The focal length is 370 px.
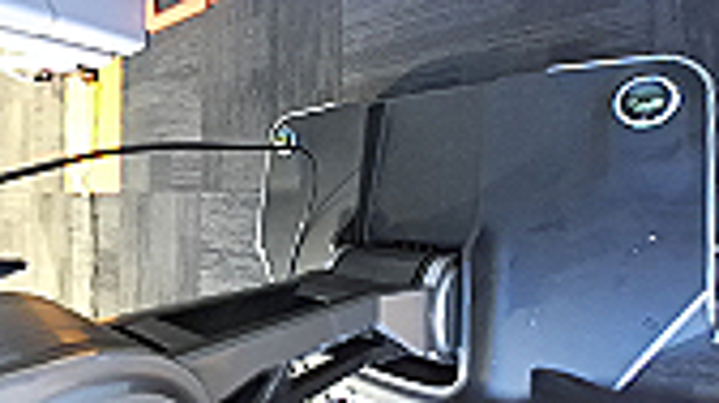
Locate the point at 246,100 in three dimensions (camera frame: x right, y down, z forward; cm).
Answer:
(-32.1, -32.6, 116.8)

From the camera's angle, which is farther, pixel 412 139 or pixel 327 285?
pixel 412 139

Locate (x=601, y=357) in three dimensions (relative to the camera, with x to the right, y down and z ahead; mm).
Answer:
(274, 166, 403)

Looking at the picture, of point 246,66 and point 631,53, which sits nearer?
point 631,53

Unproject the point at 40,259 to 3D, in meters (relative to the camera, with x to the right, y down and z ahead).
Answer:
(-1.813, 0.318, 2.183)

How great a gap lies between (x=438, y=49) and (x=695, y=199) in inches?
23.21

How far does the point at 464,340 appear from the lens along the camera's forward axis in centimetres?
46.2

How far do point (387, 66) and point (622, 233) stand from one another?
0.649 meters

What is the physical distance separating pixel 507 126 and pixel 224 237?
983 millimetres

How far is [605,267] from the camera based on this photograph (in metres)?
0.410

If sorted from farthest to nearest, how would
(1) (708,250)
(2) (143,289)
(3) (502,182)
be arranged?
(2) (143,289)
(3) (502,182)
(1) (708,250)

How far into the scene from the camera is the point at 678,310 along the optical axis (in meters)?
0.373

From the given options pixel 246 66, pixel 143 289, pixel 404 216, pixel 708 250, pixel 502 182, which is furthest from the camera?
pixel 143 289

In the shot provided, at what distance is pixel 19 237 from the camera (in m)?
2.396

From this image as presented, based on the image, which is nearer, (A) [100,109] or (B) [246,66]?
(B) [246,66]

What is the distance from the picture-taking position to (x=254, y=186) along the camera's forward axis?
114.9 cm

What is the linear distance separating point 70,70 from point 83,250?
2.871 feet

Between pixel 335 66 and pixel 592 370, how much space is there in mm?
843

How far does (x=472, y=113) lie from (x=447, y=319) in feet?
1.014

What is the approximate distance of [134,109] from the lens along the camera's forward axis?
1.569 metres

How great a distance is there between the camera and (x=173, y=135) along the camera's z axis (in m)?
1.396

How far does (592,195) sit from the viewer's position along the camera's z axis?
1.397 ft

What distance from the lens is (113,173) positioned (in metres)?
1.670
